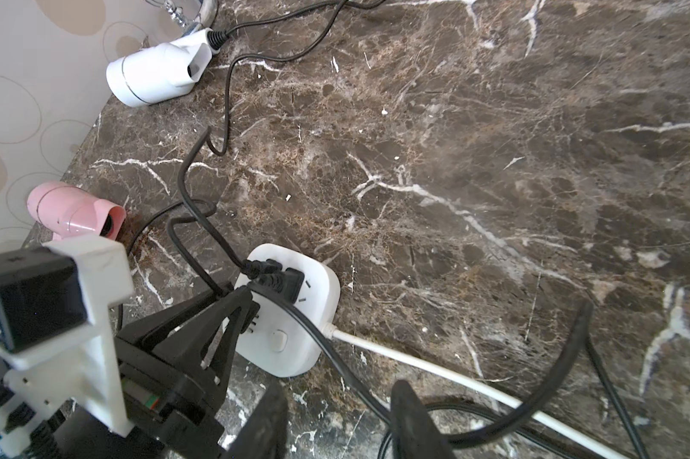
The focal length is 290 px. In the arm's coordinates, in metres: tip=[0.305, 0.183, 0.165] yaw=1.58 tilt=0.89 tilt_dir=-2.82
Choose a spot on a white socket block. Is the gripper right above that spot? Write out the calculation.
White socket block: at (279, 348)
Where the gripper would land: (407, 374)
Offset right in the image ≈ -0.104 m
Offset up in the image ≈ 0.018 m
Image right, in the arm's axes = (cos(yaw), sin(yaw)) = (cos(1.58), sin(1.58)) = (-0.009, 1.000)
Image up, in the arm's axes = (-sin(yaw), cos(yaw)) = (-1.000, -0.009)
Move = offset right · image right + offset up · image up = -0.104 · (-0.009, 1.000) + 0.018 · (-1.000, -0.009) = (-0.017, -0.104) m
Target = tip + move = (0.305, 0.183) + (-0.017, -0.104) = (0.288, 0.079) m
Length of the move = √((-0.017)² + (-0.104)²) = 0.105 m
Lined up (within 0.02 m)? 0.105 ≥ 0.02, so no
